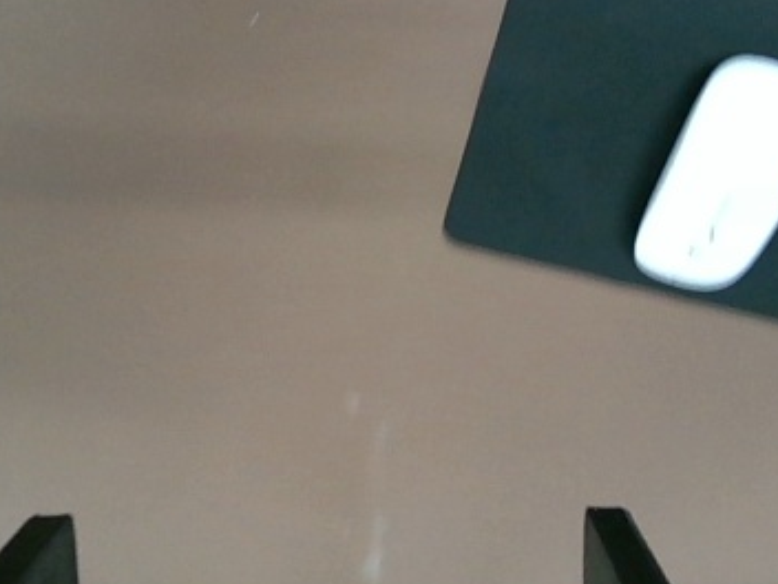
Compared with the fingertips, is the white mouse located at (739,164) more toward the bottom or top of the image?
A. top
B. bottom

A

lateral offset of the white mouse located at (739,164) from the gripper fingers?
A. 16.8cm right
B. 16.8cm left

A

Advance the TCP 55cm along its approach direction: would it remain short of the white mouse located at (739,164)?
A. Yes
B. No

B

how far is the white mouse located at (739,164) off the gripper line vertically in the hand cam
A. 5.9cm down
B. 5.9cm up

B

